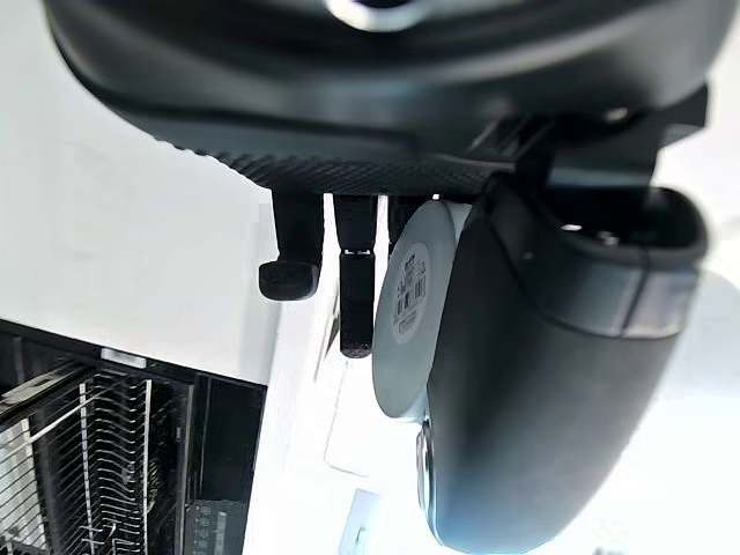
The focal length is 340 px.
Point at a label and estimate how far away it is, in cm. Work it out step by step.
Position in the image: (412, 282)
Edges: (402, 342), (419, 243)
Size in pixels = √((419 - 402)² + (342 - 243)²) = 100 px
True size ≈ 3.0 cm
Depth = focal length × true size / size in pixels = 340 × 3.0 / 100 = 10.2 cm
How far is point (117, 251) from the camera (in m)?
0.417
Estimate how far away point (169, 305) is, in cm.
43.3
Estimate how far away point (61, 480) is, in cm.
56.6
